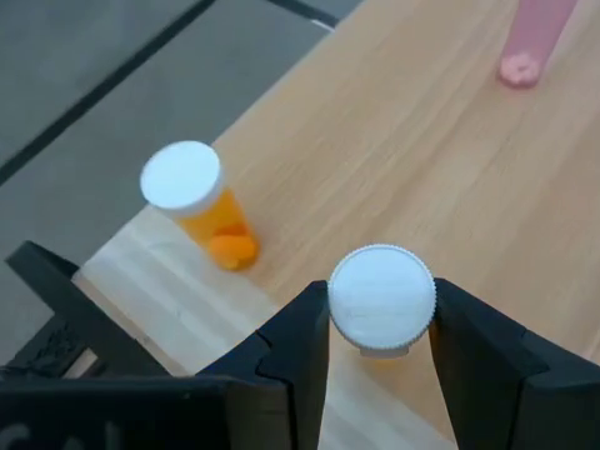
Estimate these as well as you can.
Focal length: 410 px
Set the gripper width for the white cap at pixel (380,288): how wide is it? roughly 2.6cm
